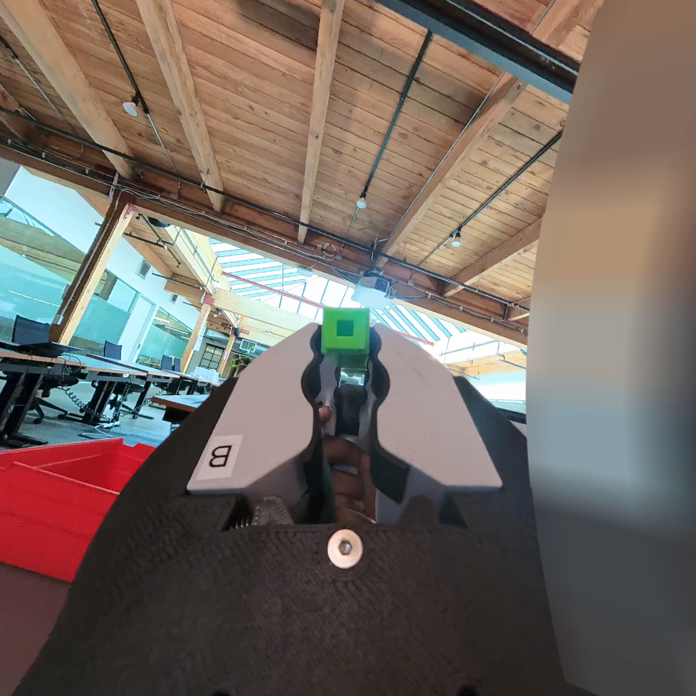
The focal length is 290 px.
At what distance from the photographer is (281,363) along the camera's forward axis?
10.0 centimetres

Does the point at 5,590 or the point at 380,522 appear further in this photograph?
the point at 5,590

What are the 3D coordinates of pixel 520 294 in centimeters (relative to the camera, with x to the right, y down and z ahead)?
(261.8, -81.6, 442.6)

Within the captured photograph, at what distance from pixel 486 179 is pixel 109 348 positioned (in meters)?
5.201

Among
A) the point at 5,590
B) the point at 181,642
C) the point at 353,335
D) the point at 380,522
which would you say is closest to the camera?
the point at 181,642

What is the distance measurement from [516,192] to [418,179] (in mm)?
978

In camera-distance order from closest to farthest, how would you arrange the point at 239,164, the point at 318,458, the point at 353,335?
the point at 318,458
the point at 353,335
the point at 239,164

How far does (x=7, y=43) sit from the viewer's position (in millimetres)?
2836

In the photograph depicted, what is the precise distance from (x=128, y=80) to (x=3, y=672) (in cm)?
434.9

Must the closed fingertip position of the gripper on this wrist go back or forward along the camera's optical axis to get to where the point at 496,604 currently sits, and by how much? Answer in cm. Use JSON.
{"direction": "back", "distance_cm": 10.0}

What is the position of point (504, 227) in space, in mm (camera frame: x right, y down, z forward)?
(1805, -1395, 3370)

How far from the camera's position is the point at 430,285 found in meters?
4.662

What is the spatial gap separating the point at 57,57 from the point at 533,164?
4.423m

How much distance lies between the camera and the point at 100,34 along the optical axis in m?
2.527

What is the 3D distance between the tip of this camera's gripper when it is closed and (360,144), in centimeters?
338.1

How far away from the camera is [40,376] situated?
8.473 ft

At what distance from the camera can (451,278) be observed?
14.644 feet

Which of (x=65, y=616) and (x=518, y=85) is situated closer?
(x=65, y=616)

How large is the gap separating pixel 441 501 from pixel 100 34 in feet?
13.957

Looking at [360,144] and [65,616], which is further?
[360,144]

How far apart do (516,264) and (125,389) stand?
5388 mm

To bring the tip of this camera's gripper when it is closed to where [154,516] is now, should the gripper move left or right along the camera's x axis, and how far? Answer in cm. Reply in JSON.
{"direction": "left", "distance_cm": 3.8}

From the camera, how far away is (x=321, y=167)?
10.705 feet

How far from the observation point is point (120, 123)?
3440 mm

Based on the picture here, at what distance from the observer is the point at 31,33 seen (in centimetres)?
242.6

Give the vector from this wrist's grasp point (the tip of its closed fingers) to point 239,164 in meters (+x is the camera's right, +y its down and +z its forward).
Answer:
(-1.317, -2.222, 3.399)

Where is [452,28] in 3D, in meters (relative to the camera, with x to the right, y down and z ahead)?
(0.551, -1.684, 1.539)
